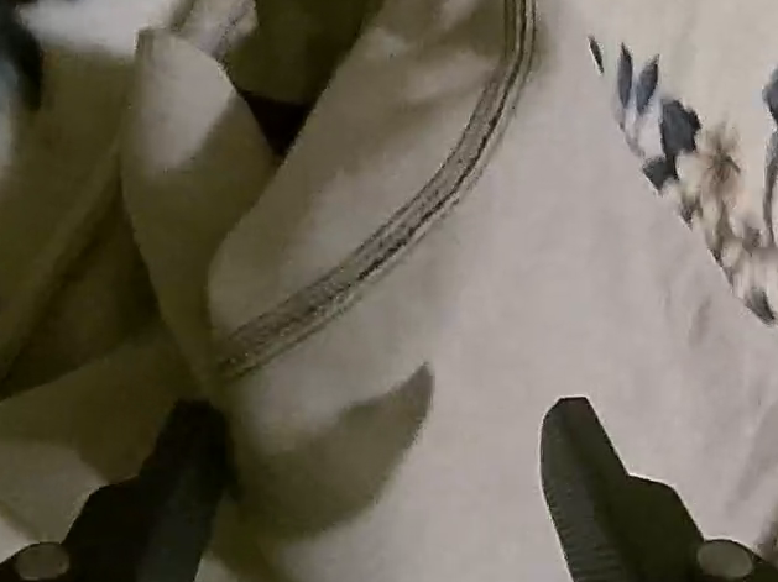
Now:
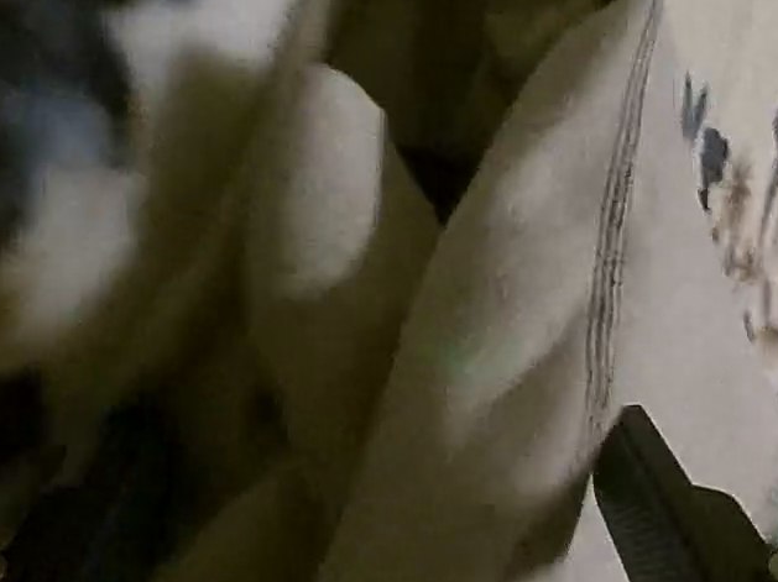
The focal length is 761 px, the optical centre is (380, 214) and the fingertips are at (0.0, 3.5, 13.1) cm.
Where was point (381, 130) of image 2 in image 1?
[219, 78]
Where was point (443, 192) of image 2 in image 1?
[282, 129]
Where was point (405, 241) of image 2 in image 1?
[243, 172]
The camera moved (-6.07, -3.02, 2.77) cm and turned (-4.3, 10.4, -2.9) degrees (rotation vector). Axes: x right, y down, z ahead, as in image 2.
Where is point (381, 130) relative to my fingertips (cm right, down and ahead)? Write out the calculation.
In image 1: (219, 78)
Lens distortion: small
Without the rotation = (219, 78) rotated by (4.3, -10.4, 2.9) degrees = (72, -4)
Parallax in x = 72 − 381 = -309 px
Pixels from centre = 72 − 380 = -308 px
Depth = (focal length × move right − pixels from centre × move ahead) ÷ parallax = (761 × (-6.07) − (-308) × 2.77) ÷ (-309) = (-4619.27 − (-853.16)) ÷ (-309) = -3766.11 ÷ (-309) = 12.2 cm
Right of the camera = (x − centre x) × depth ÷ focal length = (381 − 380) × 12.2 ÷ 761 = 0.0 cm
Down from the camera = (y − centre y) × depth ÷ focal length = (130 − 214) × 12.2 ÷ 761 = -1.3 cm
Offset = (right, down, depth) − fingertips = (0.0, -1.3, 12.2) − (0.0, 3.5, 13.1) = (0.0, -4.8, -0.9) cm
Between the fingers? no
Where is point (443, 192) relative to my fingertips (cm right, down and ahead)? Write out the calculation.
In image 1: (282, 129)
Lens distortion: small
Without the rotation = (282, 129) rotated by (4.3, -10.4, 2.9) degrees = (141, 57)
Parallax in x = 141 − 443 = -302 px
Pixels from centre = 141 − 380 = -239 px
Depth = (focal length × move right − pixels from centre × move ahead) ÷ parallax = (761 × (-6.07) − (-239) × 2.77) ÷ (-302) = (-4619.27 − (-662.03)) ÷ (-302) = -3957.24 ÷ (-302) = 13.1 cm
Right of the camera = (x − centre x) × depth ÷ focal length = (443 − 380) × 13.1 ÷ 761 = 1.1 cm
Down from the camera = (y − centre y) × depth ÷ focal length = (192 − 214) × 13.1 ÷ 761 = -0.4 cm
Offset = (right, down, depth) − fingertips = (1.1, -0.4, 13.1) − (0.0, 3.5, 13.1) = (1.1, -3.9, 0.0) cm
Between the fingers? no
